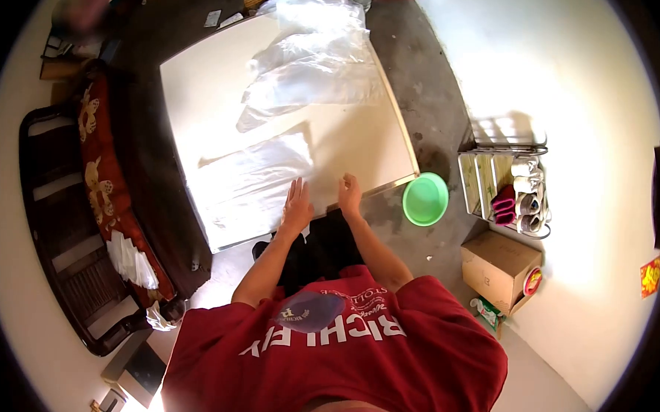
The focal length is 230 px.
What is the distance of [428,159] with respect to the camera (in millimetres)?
1378

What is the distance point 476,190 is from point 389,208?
0.67 meters

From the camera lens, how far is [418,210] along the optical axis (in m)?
1.30

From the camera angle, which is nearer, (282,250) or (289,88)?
(282,250)

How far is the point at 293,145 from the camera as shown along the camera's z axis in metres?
0.71

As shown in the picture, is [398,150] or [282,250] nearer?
[282,250]

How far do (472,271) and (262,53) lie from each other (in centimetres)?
172.1

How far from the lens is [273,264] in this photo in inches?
18.99

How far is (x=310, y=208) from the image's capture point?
0.64m

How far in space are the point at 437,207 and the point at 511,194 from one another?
19.55 inches

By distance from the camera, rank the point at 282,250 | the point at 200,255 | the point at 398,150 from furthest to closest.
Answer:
the point at 200,255 > the point at 398,150 > the point at 282,250

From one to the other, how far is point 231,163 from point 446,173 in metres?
1.29

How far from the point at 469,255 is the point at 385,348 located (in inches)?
56.86

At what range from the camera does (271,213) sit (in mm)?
749

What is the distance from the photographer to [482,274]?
47.86 inches

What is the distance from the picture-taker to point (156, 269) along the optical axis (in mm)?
926

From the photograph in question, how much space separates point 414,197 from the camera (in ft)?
4.18

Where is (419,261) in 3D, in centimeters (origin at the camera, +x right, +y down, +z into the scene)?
(63.1, 39.4, 147.3)

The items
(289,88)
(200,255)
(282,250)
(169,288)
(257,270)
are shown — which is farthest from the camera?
(200,255)

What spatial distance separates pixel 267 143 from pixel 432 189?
1.01m

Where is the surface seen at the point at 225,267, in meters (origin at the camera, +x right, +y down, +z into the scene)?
(-0.688, 0.412, 1.358)

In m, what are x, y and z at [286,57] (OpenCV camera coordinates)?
(-0.142, -0.495, 0.627)

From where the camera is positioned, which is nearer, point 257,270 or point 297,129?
point 257,270
